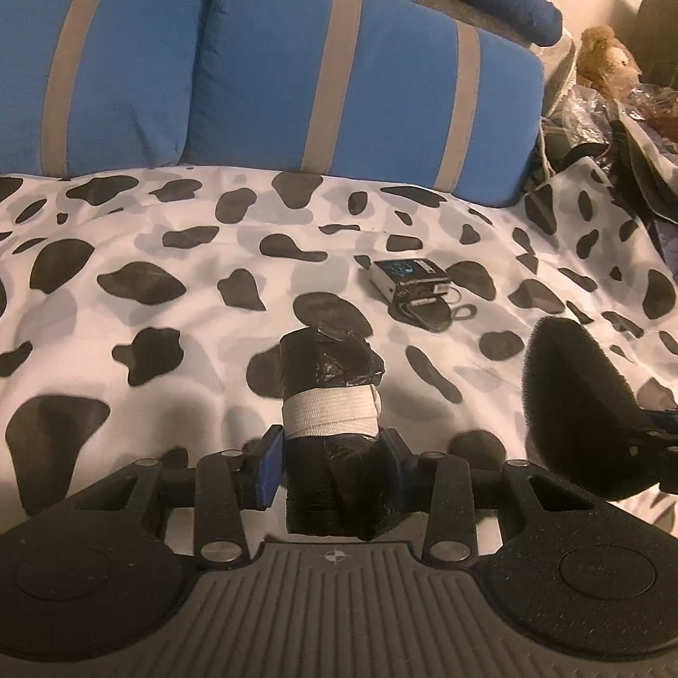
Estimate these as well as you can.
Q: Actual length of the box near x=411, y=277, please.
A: My estimate is 81 mm.
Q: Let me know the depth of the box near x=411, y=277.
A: I'd estimate 377 mm.
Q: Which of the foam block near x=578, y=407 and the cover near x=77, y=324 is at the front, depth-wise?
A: The foam block, I think.
